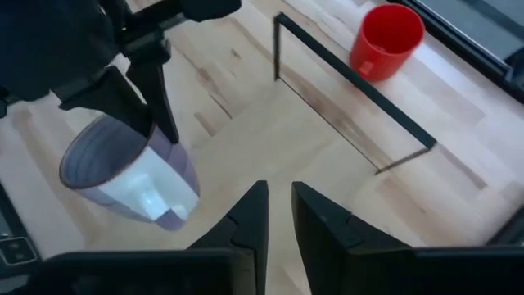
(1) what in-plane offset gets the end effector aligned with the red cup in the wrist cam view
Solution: 19.7 centimetres to the right / 7.3 centimetres up
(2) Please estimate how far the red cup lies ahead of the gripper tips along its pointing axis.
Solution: 36.4 centimetres
